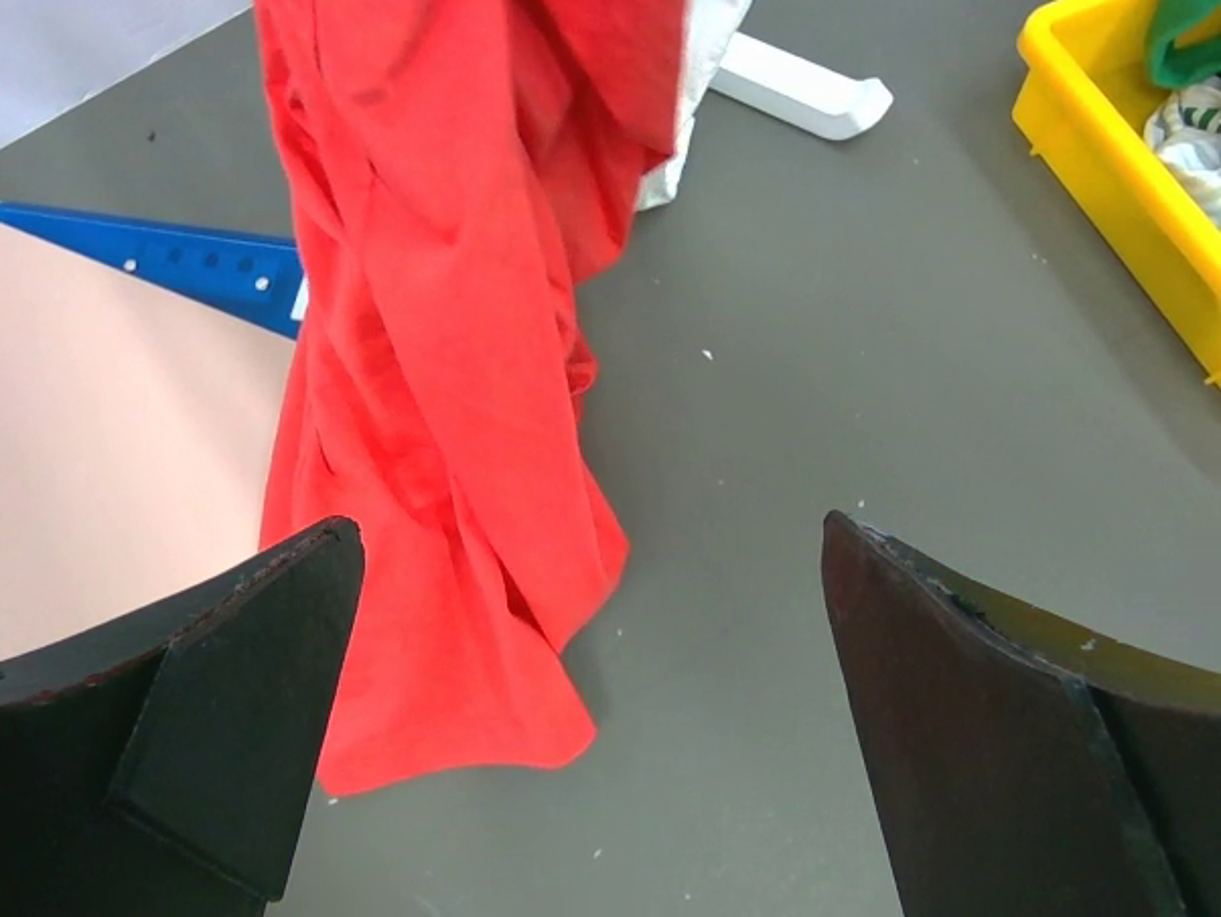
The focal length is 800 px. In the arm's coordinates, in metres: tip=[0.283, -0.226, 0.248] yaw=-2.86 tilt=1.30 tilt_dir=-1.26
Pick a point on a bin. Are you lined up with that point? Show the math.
Bin: pixel (1090, 122)
Going straight down, the gripper lands at: (640, 683)
Gap right in the image ≈ 0.224 m
Gap up in the image ≈ 0.246 m
Image right, in the arm's axes = (cos(yaw), sin(yaw)) = (cos(-2.86), sin(-2.86)) = (-0.961, -0.278)
Image up, in the arm's axes = (-sin(yaw), cos(yaw)) = (0.278, -0.961)
Move = gap right × image right + gap up × image up = 0.224 × (-0.961, -0.278) + 0.246 × (0.278, -0.961) = (-0.147, -0.299) m
Target = tip + move = (0.283, -0.226) + (-0.147, -0.299) = (0.136, -0.525) m
Distance to move = √((-0.147)² + (-0.299)²) = 0.333 m
Lined up (within 0.02 m)? 0.333 ≥ 0.02, so no
